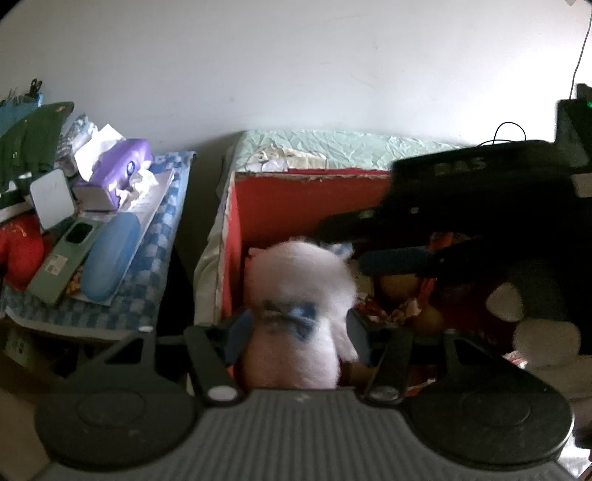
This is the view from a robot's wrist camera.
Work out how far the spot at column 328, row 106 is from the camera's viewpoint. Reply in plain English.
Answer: Estimated at 56.7 centimetres.
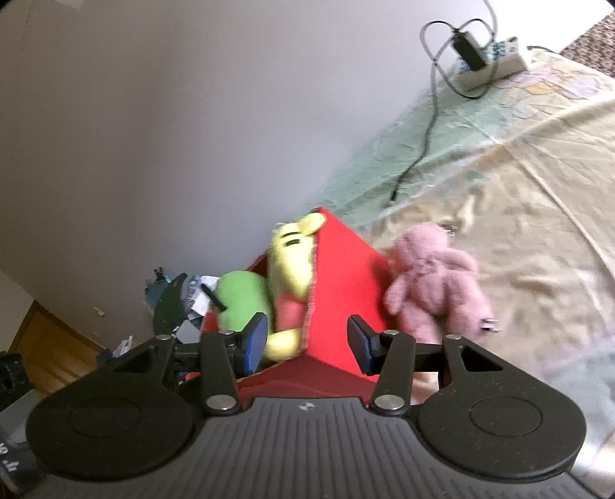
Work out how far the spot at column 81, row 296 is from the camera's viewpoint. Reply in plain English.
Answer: Estimated at 141.1 centimetres.
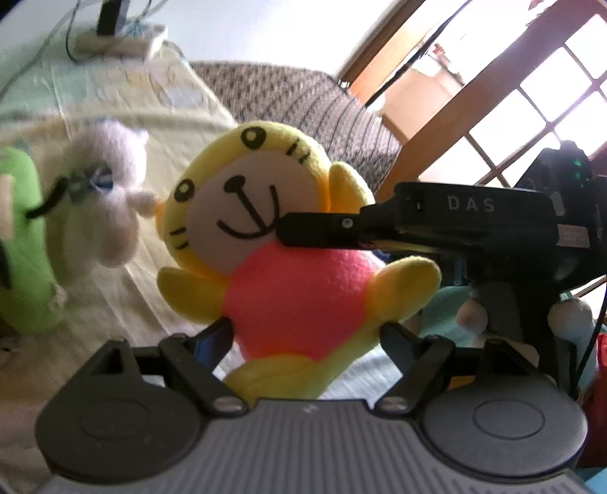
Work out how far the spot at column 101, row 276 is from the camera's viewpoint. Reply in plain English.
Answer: Estimated at 18.1 centimetres.
